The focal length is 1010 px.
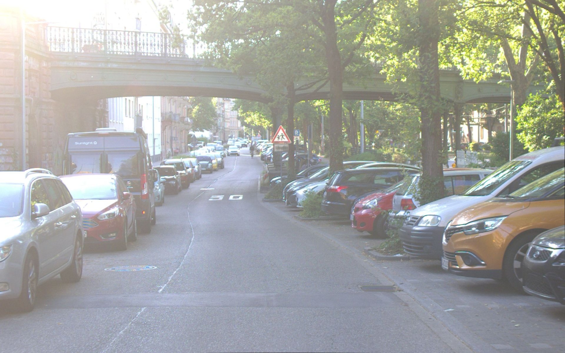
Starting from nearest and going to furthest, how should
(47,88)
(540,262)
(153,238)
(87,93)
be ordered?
(540,262)
(153,238)
(47,88)
(87,93)

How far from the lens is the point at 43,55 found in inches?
1655

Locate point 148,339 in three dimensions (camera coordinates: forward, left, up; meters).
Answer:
(8.86, 1.17, -1.45)

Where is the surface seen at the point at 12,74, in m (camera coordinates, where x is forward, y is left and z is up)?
(39.03, 10.38, 3.77)

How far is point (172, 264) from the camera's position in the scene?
15615 mm

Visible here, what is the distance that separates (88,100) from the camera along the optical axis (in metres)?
54.4

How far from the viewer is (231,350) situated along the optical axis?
843 cm

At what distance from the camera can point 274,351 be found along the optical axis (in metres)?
8.28

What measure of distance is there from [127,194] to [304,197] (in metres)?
12.8

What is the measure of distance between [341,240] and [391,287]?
845 cm

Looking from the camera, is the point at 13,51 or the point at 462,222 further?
the point at 13,51

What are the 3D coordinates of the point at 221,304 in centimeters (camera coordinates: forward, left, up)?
(1108, 65, -144)

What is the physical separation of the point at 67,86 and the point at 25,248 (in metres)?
35.2

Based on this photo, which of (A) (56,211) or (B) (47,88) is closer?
(A) (56,211)

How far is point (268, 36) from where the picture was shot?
33710mm

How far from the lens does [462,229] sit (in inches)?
474

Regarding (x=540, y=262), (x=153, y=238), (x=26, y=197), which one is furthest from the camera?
(x=153, y=238)

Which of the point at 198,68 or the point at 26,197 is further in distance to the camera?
the point at 198,68

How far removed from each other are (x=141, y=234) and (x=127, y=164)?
2.73 metres

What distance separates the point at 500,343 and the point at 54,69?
37187 millimetres

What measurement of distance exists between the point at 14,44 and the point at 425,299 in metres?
30.5

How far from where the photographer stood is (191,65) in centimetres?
4842

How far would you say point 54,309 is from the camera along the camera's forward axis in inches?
425
